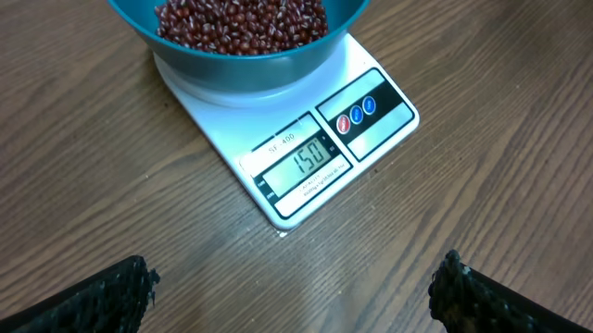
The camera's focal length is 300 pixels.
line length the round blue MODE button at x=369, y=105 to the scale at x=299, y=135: 6.4 cm
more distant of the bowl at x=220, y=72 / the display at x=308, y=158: the display
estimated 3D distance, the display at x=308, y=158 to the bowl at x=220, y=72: 9.0 cm
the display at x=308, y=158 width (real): 2.1 cm
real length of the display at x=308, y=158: 5.2 cm
